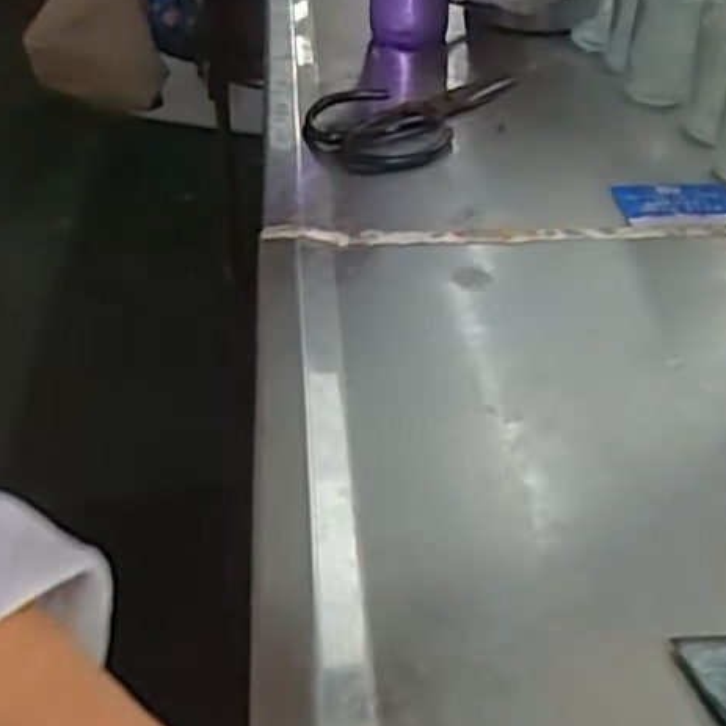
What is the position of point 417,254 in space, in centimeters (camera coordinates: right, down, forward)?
(3.4, -6.7, 62.9)

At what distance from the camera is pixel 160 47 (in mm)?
1463

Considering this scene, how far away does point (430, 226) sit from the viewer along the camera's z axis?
2.110ft

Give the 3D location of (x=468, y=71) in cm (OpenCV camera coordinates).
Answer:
(9.8, -27.2, 92.9)

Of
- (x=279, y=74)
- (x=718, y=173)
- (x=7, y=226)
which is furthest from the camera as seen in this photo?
(x=7, y=226)

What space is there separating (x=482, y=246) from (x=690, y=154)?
20.5 cm

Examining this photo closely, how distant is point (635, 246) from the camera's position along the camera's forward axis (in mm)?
643

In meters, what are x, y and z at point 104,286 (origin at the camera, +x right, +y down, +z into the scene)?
(-0.447, -0.137, 1.806)

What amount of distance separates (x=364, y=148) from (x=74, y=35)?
87.9cm

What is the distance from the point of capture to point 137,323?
1.821 meters

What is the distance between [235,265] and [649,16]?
46.19 inches

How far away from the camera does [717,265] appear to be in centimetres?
62.4

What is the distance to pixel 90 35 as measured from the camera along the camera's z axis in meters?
1.431

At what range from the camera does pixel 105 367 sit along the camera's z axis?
183.9 centimetres

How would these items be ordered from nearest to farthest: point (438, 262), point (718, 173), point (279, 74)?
1. point (438, 262)
2. point (718, 173)
3. point (279, 74)

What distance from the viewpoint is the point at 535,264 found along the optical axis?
2.063 ft

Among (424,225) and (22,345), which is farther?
(22,345)

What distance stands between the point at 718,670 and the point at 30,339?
158.6cm

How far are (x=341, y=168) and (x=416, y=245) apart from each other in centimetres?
10.9

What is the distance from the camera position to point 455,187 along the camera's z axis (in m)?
0.682

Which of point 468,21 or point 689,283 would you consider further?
point 468,21

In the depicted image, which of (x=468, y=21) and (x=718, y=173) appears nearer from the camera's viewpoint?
(x=718, y=173)

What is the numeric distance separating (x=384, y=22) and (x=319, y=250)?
1.174 ft
